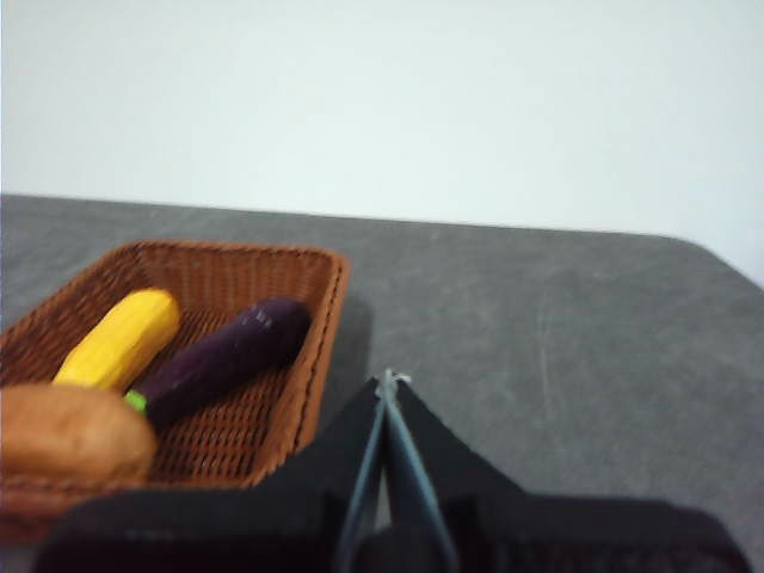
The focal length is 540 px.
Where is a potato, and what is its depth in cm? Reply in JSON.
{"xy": [62, 430], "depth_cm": 24.2}
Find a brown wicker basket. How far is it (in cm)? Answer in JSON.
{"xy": [242, 436], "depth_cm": 32.6}
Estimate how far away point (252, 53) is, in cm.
68.4
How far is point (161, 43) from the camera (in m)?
0.682
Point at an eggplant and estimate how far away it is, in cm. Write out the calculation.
Position in the image: (264, 339)
Endpoints: (207, 336), (233, 386)
Apparent size = √((233 − 207)² + (386 − 336)²) = 56 px
True size ≈ 3.8 cm
Depth = focal length × true size / apparent size = 540 × 3.8 / 56 = 36.6 cm
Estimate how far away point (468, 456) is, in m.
0.091
